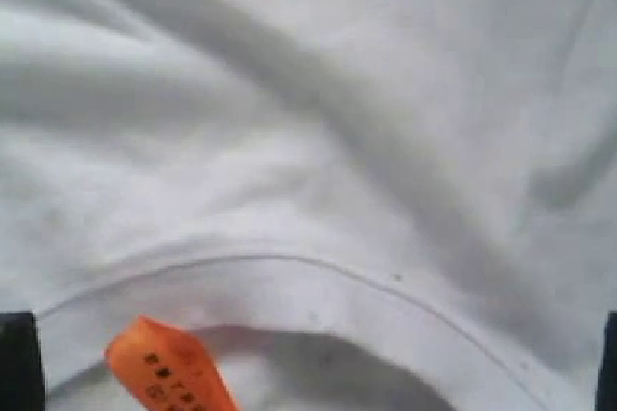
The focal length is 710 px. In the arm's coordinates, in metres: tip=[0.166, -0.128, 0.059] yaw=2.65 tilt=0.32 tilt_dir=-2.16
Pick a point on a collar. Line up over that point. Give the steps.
Collar: at (293, 278)
Spot straight below the gripper: (315, 289)
Gap right in the image ≈ -0.006 m
Gap up in the image ≈ 0.003 m
Image right, in the arm's axes = (cos(yaw), sin(yaw)) = (cos(2.65), sin(2.65)) = (-0.882, 0.472)
Image up, in the arm's axes = (-sin(yaw), cos(yaw)) = (-0.472, -0.882)
Move = gap right × image right + gap up × image up = -0.006 × (-0.882, 0.472) + 0.003 × (-0.472, -0.882) = (0.004, -0.005) m
Goal = tip + move = (0.166, -0.128) + (0.004, -0.005) = (0.170, -0.133) m
Length of the move = √(0.004² + (-0.005)²) = 0.006 m
Lined up before moving (within 0.02 m)? 0.006 < 0.02, so yes
